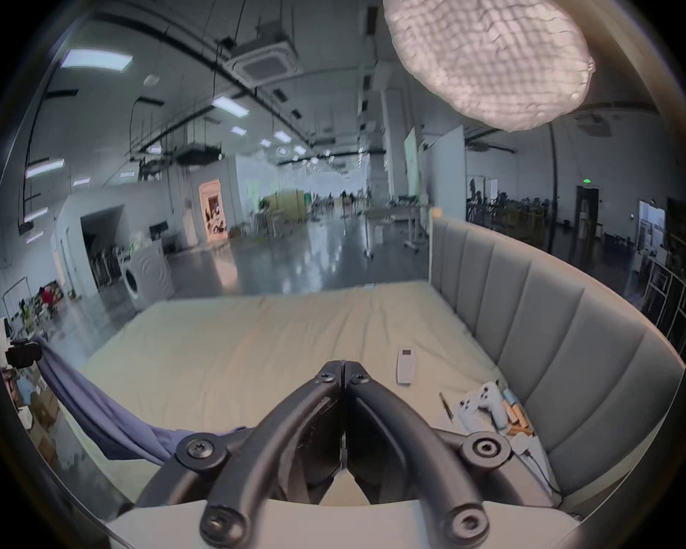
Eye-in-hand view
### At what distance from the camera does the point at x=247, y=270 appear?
3277 mm

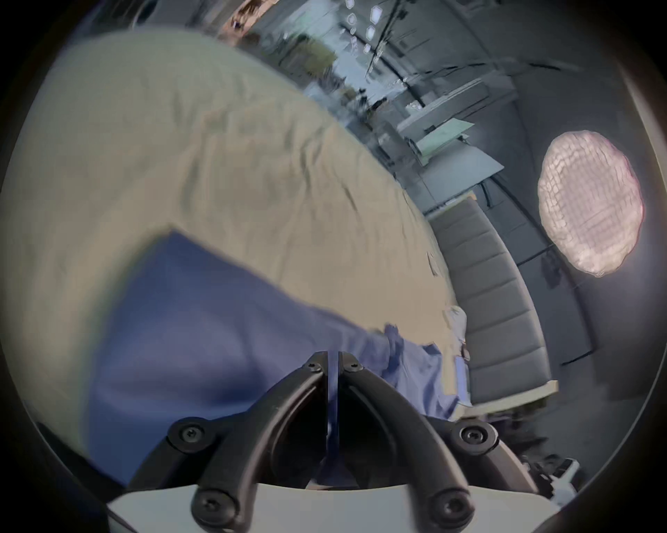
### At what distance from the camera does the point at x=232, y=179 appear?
171 mm

